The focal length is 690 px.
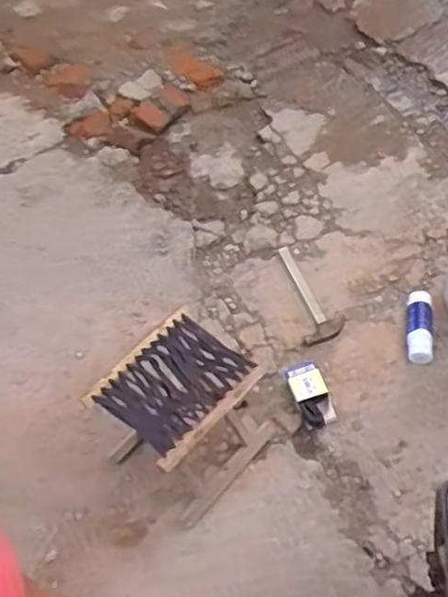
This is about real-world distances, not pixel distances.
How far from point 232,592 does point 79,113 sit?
1857mm

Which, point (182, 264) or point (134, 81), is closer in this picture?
point (182, 264)

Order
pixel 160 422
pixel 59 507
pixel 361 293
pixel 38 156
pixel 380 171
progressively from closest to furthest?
pixel 160 422, pixel 59 507, pixel 361 293, pixel 380 171, pixel 38 156

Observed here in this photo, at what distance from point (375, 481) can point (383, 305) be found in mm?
484

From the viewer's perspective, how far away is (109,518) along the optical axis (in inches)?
62.61

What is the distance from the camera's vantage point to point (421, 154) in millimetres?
2257

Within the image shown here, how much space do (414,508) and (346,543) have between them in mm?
170

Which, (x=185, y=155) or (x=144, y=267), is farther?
(x=185, y=155)

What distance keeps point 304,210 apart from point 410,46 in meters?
1.055

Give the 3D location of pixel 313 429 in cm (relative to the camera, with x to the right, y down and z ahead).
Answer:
(21.8, 31.9, 168.2)

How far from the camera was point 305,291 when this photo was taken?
1.925 m

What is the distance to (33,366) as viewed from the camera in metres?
1.875

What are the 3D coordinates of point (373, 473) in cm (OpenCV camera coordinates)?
(34.6, 40.6, 160.5)

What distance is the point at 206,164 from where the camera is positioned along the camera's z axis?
2.352m

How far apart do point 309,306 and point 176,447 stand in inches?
27.37

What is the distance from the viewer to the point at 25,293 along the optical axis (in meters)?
2.073

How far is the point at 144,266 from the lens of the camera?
207.8 cm

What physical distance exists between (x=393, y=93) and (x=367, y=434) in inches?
55.06

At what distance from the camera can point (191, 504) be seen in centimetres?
158.2

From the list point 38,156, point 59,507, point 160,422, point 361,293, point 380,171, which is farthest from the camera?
point 38,156

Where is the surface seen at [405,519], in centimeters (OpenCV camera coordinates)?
(40.0, 48.6, 152.5)

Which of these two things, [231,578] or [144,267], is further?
[144,267]

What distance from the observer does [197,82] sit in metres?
2.772
